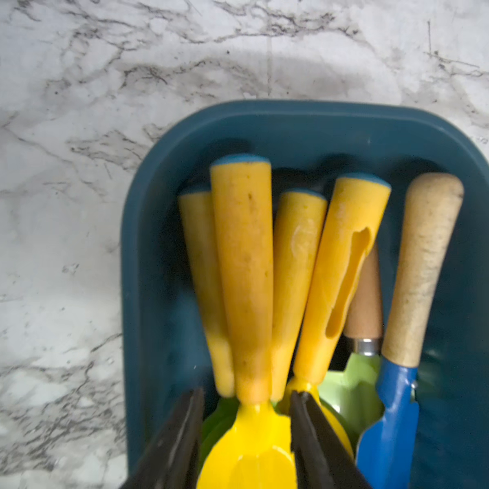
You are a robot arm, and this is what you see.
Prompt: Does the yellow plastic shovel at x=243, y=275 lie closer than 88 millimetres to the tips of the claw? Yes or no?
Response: Yes.

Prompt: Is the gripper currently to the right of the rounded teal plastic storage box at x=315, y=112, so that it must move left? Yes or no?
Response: No.

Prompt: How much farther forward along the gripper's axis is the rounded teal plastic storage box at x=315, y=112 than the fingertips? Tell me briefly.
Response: Roughly 58 millimetres ahead of the tips.

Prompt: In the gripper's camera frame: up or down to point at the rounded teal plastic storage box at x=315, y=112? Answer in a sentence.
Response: Move the hand up.

